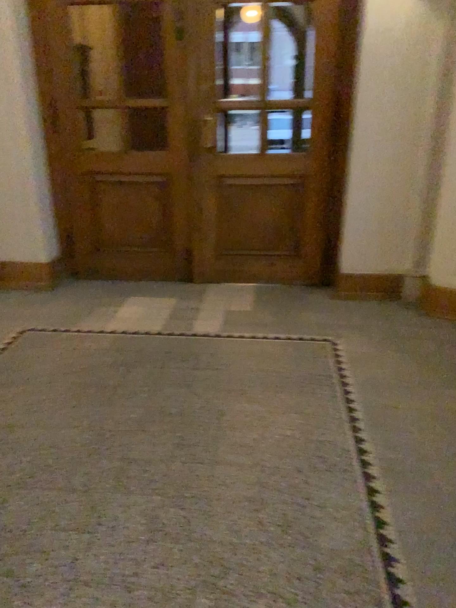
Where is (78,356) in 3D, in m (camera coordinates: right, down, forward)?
(-0.91, 0.36, 3.07)

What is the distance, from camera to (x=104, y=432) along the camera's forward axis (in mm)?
2365

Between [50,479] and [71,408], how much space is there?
1.69 feet

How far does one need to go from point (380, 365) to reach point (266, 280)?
151 centimetres

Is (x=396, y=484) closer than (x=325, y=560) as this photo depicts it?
No

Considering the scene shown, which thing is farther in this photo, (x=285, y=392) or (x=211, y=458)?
(x=285, y=392)

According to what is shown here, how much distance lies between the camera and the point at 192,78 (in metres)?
3.74

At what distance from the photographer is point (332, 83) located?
3688 millimetres

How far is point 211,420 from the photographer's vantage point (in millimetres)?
2469

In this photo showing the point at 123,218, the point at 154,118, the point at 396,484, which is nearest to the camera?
the point at 396,484

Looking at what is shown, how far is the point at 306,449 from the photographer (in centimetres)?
227

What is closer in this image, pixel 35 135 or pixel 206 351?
pixel 206 351

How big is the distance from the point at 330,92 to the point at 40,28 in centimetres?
213

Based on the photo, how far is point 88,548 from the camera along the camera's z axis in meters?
1.75

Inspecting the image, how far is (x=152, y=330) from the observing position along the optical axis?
3418 millimetres

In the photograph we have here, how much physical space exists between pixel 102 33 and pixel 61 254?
1726mm

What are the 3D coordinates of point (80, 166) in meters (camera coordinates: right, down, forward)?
(-1.17, -1.05, 4.02)

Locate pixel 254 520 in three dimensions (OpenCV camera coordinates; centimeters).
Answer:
(10, 83, 188)

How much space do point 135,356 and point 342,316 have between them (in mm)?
1517

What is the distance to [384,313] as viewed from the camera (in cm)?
369

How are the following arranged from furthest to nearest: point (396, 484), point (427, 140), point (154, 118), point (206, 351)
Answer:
point (154, 118), point (427, 140), point (206, 351), point (396, 484)

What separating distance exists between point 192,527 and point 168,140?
2944mm

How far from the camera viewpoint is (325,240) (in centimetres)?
414
